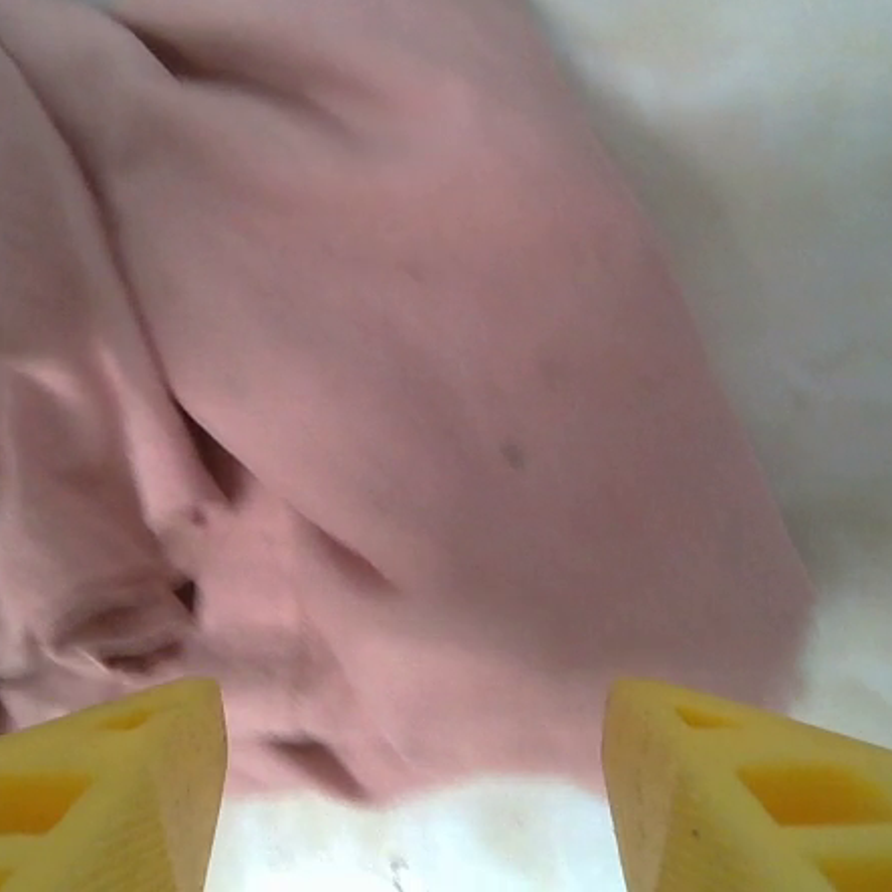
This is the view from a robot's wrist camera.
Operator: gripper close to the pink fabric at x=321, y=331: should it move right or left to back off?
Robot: Right.
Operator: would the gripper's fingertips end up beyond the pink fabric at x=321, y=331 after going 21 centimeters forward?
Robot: Yes.
